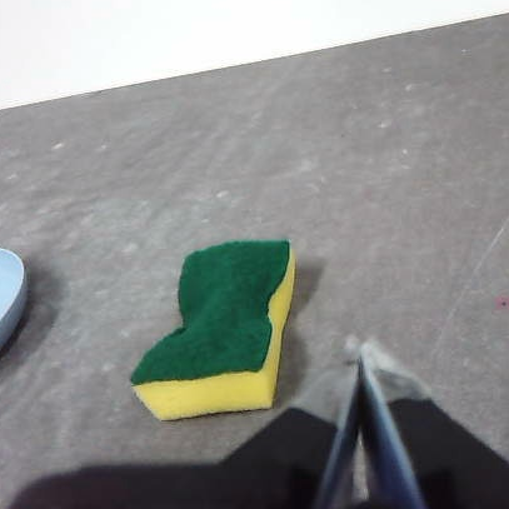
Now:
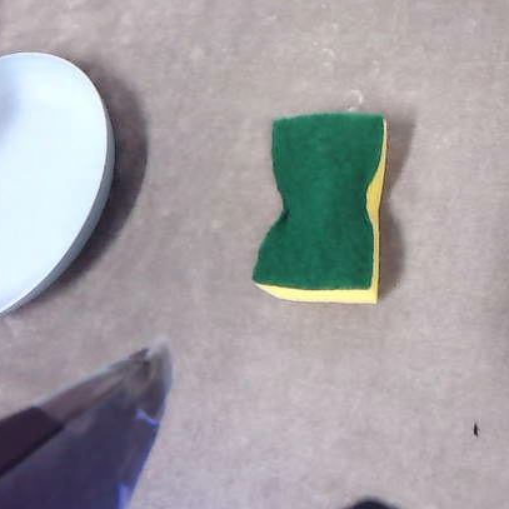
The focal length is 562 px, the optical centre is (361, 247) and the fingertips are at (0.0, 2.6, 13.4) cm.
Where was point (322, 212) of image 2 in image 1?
[220, 308]
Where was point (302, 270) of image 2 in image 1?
[188, 359]
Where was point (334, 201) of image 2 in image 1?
[234, 301]
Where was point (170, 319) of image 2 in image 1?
[24, 462]
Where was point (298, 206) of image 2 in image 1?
[196, 316]
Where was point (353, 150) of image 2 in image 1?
[259, 265]
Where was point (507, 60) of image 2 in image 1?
[404, 222]
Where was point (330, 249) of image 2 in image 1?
[223, 337]
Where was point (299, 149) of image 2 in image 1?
[206, 268]
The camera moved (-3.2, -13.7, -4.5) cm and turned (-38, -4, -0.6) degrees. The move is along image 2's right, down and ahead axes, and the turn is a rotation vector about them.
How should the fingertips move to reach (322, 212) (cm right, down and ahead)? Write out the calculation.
In image 1: (220, 308)
Lens distortion: small
Corrected for the turn = (220, 308) rotated by (38, 4, 0.6) degrees = (244, -101)
Parallax in y = -101 - 212 = -313 px
Pixels from centre = -101 - 247 = -348 px
Depth = (focal length * move down - pixels from centre * move ahead) / parallax = (562 * (-13.7) - (-348) * (-4.5)) / (-313) = (-7699.4 - 1566) / (-313) = -9265.4 / (-313) = 29.6 cm
Right of the camera = (x - centre x) * depth / focal length = (322 - 361) * 29.6 / 562 = -2.1 cm
Down from the camera = (y - centre y) * depth / focal length = (212 - 247) * 29.6 / 562 = -1.8 cm
From the fingertips = (right, down, depth) - fingertips = (-2.1, -1.8, 29.6) - (0.0, 2.6, 13.4) = (-2.1, -4.4, 16.2) cm
If I closed now, would that point be between the fingertips? no
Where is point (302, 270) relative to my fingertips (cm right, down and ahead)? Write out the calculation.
In image 1: (188, 359)
Lens distortion: small
Corrected for the turn = (188, 359) rotated by (38, 4, 0.6) degrees = (218, -36)
Parallax in y = -36 - 270 = -306 px
Pixels from centre = -36 - 247 = -283 px
Depth = (focal length * move down - pixels from centre * move ahead) / parallax = (562 * (-13.7) - (-283) * (-4.5)) / (-306) = (-7699.4 - 1273.5) / (-306) = -8972.9 / (-306) = 29.3 cm
Right of the camera = (x - centre x) * depth / focal length = (302 - 361) * 29.3 / 562 = -3.1 cm
Down from the camera = (y - centre y) * depth / focal length = (270 - 247) * 29.3 / 562 = 1.2 cm
From the fingertips = (right, down, depth) - fingertips = (-3.1, 1.2, 29.3) - (0.0, 2.6, 13.4) = (-3.1, -1.4, 15.9) cm
If I closed now, would that point be between the fingertips? no
